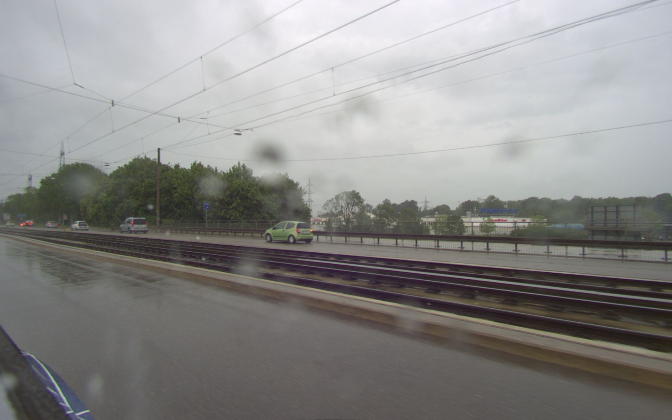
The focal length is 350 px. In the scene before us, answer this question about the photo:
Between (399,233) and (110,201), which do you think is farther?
(110,201)

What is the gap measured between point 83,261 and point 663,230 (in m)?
24.2

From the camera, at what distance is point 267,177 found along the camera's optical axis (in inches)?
3028

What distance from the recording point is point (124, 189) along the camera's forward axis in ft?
203

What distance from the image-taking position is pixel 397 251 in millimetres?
17029

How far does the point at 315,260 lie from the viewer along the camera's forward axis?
11115mm

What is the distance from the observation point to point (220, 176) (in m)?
53.6

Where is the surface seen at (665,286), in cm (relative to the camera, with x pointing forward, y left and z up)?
(699, -671, -152)

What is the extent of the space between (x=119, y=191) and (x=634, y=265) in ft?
235

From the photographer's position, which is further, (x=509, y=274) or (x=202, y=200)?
(x=202, y=200)

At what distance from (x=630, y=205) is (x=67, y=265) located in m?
41.4

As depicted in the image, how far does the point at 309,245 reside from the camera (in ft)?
70.8

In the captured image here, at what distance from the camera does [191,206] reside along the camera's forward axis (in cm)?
5024

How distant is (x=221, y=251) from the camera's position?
1484cm

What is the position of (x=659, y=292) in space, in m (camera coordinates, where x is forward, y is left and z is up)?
(5.90, -5.55, -1.37)

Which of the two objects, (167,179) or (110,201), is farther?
(110,201)

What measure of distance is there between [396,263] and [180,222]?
47.9m

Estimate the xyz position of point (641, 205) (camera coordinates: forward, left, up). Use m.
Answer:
(31.06, -27.67, 0.28)

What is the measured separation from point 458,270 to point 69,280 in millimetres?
9817

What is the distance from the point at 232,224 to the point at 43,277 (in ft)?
118

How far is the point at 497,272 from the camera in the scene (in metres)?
9.02

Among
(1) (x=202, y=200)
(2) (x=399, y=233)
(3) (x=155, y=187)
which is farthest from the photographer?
(3) (x=155, y=187)

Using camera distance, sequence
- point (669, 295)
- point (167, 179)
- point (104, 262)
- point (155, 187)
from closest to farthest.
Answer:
point (669, 295), point (104, 262), point (167, 179), point (155, 187)
